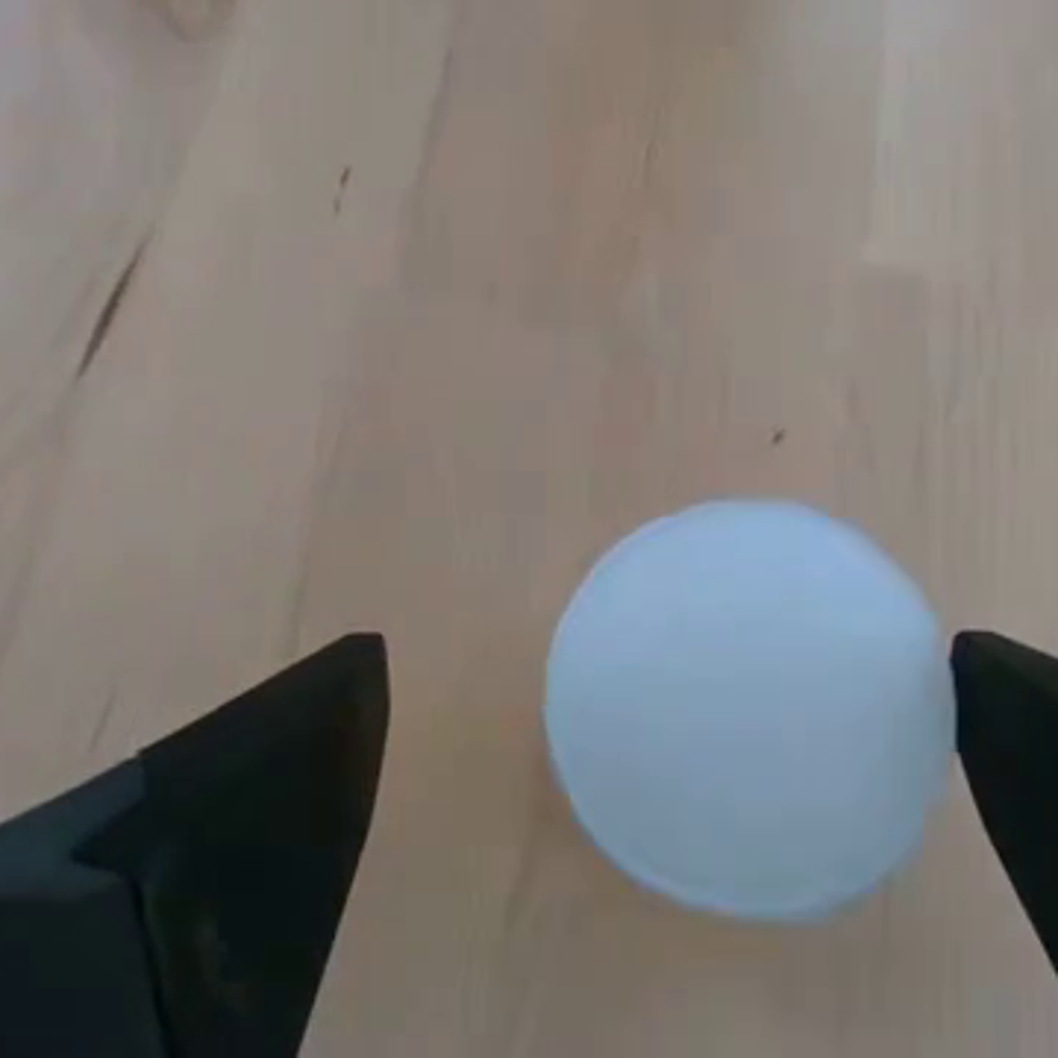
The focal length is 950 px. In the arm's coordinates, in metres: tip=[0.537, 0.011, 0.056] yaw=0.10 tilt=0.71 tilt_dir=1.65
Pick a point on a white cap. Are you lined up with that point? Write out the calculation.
White cap: pixel (747, 706)
Spot straight below the gripper: (682, 685)
Gap right in the image: about 0.006 m
Gap up in the image: about -0.004 m
Image right, in the arm's axes = (cos(yaw), sin(yaw)) = (cos(0.10), sin(0.10)) = (0.995, 0.100)
Image up, in the arm's axes = (-sin(yaw), cos(yaw)) = (-0.100, 0.995)
Move = gap right * image right + gap up * image up = 0.006 * (0.995, 0.100) + (-0.004) * (-0.100, 0.995) = (0.006, -0.003) m
Goal = tip + move = (0.537, 0.011) + (0.006, -0.003) = (0.543, 0.008) m
Length of the move = sqrt(0.006^2 + (-0.003)^2) = 0.007 m
Lined up (within 0.02 m)? 0.007 < 0.02, so yes
